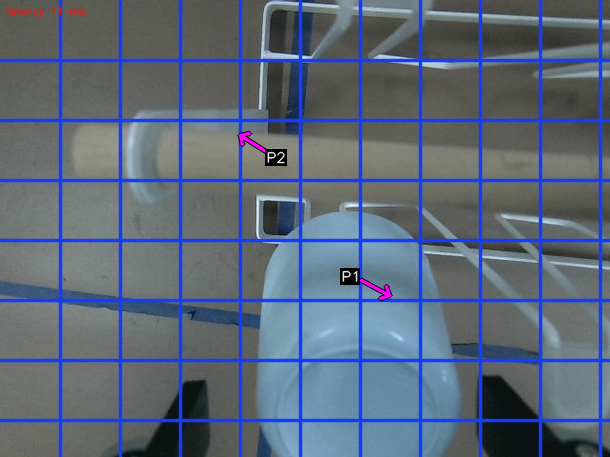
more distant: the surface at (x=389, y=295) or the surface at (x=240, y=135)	surface at (x=389, y=295)
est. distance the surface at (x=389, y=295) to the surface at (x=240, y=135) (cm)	6.6
